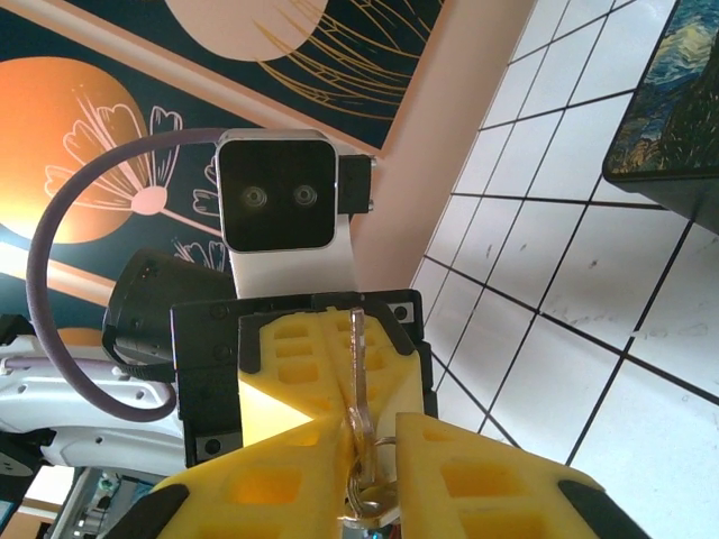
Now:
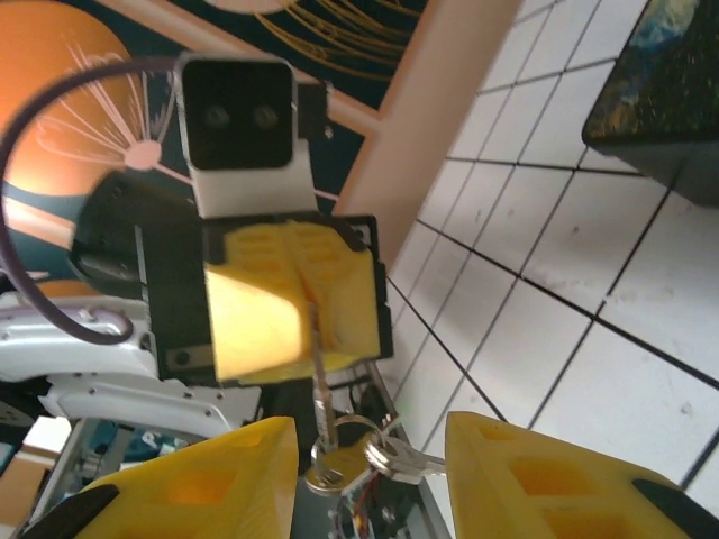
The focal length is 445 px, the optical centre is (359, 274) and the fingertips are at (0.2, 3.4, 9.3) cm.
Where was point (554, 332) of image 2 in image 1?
[581, 370]
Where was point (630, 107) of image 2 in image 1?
[653, 144]
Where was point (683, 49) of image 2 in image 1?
[704, 86]
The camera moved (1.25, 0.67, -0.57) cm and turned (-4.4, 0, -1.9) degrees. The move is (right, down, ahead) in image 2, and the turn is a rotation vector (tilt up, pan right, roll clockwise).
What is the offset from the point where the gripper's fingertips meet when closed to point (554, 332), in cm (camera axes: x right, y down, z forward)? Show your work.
In image 1: (581, 370)
Lens distortion: small
With the camera's turn undone = (581, 370) rotated by (4.4, 0, 1.9) degrees = (575, 342)
Disparity in x = 575 - 554 = 21 px
Pixels from centre = 575 - 359 = 216 px
Depth = (focal length × move right - pixels from centre × move ahead) / disparity = (445 × 1.25 - 216 × (-0.57)) / 21 = (556.25 - (-123.12)) / 21 = 679.37 / 21 = 32.4 cm
Right of the camera ≈ 14.3 cm
Down from the camera ≈ 4.3 cm
From the fingertips = (right, down, depth) - fingertips = (14.3, 4.3, 32.4) - (0.2, 3.4, 9.3) = (14.1, 0.9, 23.1) cm
Between the fingers? no
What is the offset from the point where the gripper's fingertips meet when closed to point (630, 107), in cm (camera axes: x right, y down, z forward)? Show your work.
In image 1: (653, 144)
Lens distortion: small
With the camera's turn undone = (653, 144) rotated by (4.4, 0, 1.9) degrees = (665, 116)
Disparity in x = 665 - 630 = 35 px
Pixels from centre = 665 - 359 = 306 px
Depth = (focal length × move right - pixels from centre × move ahead) / disparity = (445 × 1.25 - 306 × (-0.57)) / 35 = (556.25 - (-174.42)) / 35 = 730.67 / 35 = 20.9 cm
Right of the camera ≈ 12.9 cm
Down from the camera ≈ -7.9 cm
From the fingertips = (right, down, depth) - fingertips = (12.9, -7.9, 20.9) - (0.2, 3.4, 9.3) = (12.7, -11.3, 11.6) cm
Between the fingers? no
